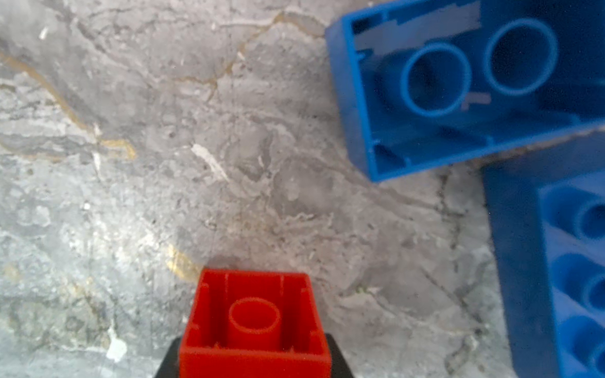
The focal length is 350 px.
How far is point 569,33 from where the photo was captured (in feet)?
0.26

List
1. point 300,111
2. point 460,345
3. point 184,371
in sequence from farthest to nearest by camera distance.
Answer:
point 460,345 > point 300,111 > point 184,371

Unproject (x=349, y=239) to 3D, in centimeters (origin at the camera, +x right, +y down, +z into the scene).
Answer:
(1.2, 1.3, 10.4)

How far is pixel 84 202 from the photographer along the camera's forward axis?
0.09m

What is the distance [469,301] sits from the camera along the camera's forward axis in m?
0.11

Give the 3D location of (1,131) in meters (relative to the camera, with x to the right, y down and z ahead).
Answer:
(-0.084, -0.015, 0.083)

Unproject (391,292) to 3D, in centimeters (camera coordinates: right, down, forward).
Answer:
(2.4, 2.8, 11.0)

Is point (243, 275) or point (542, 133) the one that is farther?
point (243, 275)

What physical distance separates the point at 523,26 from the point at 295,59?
46 mm

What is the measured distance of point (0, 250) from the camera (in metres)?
0.09

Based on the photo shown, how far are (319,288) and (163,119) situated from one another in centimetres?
6.4

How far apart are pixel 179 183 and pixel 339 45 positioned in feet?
0.18

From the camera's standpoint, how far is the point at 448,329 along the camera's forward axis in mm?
116

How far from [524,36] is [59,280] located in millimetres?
132

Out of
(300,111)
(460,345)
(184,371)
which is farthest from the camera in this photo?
(460,345)

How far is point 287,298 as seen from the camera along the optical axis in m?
0.10

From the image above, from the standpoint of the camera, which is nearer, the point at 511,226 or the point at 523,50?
the point at 523,50

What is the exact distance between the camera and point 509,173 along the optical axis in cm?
9.4

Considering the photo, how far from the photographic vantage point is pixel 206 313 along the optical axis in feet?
0.30

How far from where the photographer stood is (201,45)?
0.08 meters

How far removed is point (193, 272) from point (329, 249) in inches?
1.59

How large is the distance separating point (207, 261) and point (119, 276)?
0.090 feet
